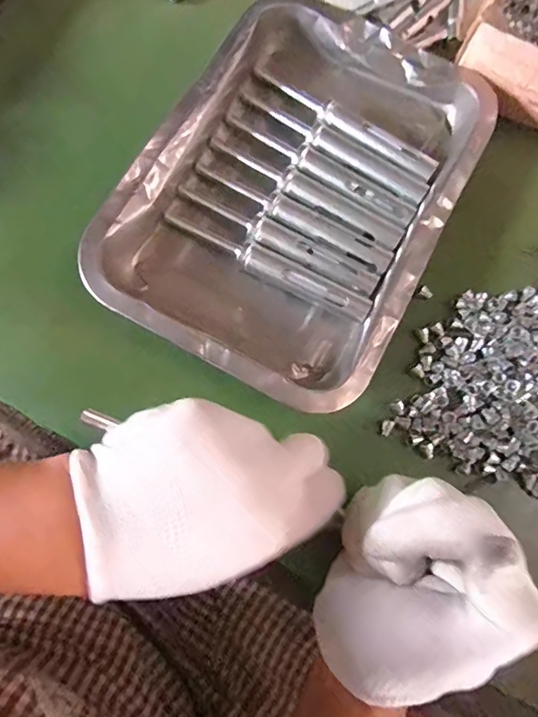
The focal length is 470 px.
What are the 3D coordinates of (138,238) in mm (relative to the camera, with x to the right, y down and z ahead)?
(-84, -77, 301)

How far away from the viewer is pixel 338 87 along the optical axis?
0.345 metres

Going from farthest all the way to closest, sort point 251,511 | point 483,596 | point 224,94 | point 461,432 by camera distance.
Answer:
point 224,94 → point 461,432 → point 251,511 → point 483,596

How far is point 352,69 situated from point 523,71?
0.356 ft

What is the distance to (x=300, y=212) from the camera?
12.24 inches

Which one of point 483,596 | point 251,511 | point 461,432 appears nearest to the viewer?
point 483,596

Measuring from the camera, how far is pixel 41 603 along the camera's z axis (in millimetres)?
328

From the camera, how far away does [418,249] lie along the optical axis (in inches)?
11.72

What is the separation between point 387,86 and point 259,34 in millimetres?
96

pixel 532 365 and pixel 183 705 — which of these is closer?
pixel 532 365

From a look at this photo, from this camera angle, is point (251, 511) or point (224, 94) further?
point (224, 94)

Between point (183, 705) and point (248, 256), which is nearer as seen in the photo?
point (248, 256)

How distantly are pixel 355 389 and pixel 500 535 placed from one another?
0.109m

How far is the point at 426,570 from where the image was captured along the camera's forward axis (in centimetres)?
20.9

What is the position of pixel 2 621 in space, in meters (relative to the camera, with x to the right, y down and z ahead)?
(-0.185, 0.183, 0.317)

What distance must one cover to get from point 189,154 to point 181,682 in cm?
37.5

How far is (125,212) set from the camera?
28.6 cm

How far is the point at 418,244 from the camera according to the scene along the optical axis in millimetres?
298

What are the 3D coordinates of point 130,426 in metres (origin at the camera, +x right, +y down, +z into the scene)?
(-0.062, 0.031, 0.210)

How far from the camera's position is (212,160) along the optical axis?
0.330 metres

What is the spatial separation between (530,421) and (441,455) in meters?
0.056

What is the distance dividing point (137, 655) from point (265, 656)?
10.1 centimetres

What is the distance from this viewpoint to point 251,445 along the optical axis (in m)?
0.217
